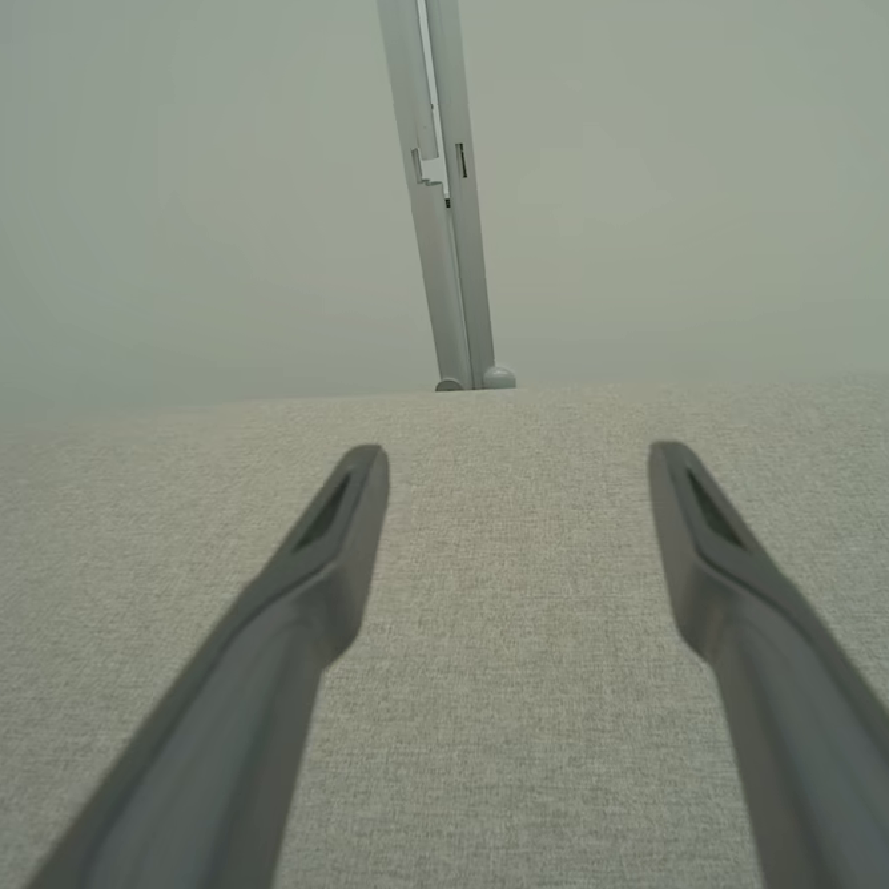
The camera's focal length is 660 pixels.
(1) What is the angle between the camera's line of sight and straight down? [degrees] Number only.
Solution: 58
